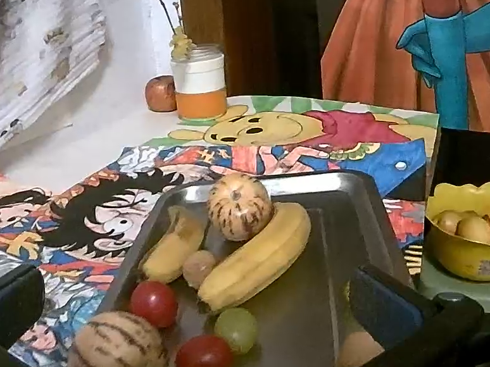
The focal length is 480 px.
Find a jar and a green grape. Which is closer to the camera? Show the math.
Jar: at (199, 76), depth ≈ 69.6 cm
Green grape: at (235, 325), depth ≈ 26.0 cm
Comparison: 26.0 < 69.6
Closer to the camera: green grape
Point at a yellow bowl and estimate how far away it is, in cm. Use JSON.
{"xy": [474, 262], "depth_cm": 61.3}
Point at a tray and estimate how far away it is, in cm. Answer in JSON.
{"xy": [302, 314], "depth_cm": 28.6}
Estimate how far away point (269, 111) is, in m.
0.705
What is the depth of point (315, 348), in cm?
25.4
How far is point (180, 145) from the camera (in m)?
0.575
